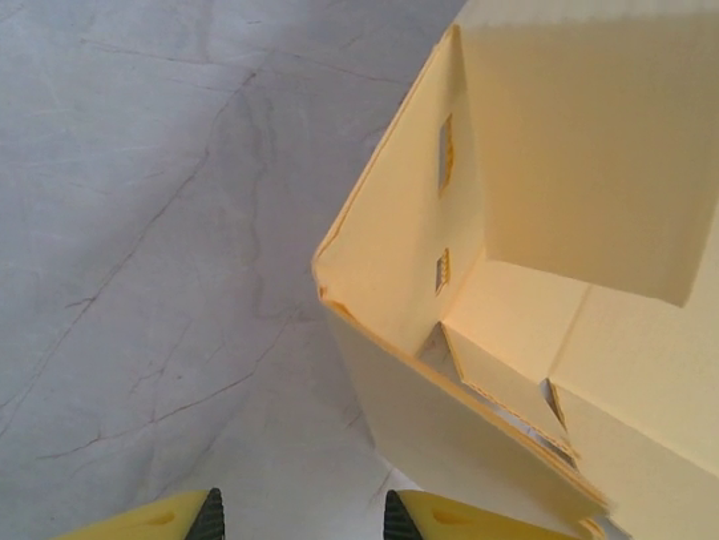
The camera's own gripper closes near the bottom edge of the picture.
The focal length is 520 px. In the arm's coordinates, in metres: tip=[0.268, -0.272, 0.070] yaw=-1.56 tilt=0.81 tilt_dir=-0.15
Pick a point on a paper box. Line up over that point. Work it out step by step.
Paper box: at (546, 268)
Going straight down, the gripper lands at: (271, 513)
Gap right in the picture ≈ 0.050 m
Gap up in the picture ≈ 0.047 m
Picture right, in the arm's axes = (cos(yaw), sin(yaw)) = (cos(-1.56), sin(-1.56)) = (0.011, -1.000)
Picture up, in the arm's axes = (-sin(yaw), cos(yaw)) = (1.000, 0.011)
Move = gap right · picture right + gap up · picture up = 0.050 · (0.011, -1.000) + 0.047 · (1.000, 0.011) = (0.048, -0.049) m
Goal = tip + move = (0.268, -0.272) + (0.048, -0.049) = (0.316, -0.321) m
Length of the move = √(0.048² + (-0.049)²) = 0.069 m
Lined up to begin with (within 0.02 m)? 0.069 ≥ 0.02, so no
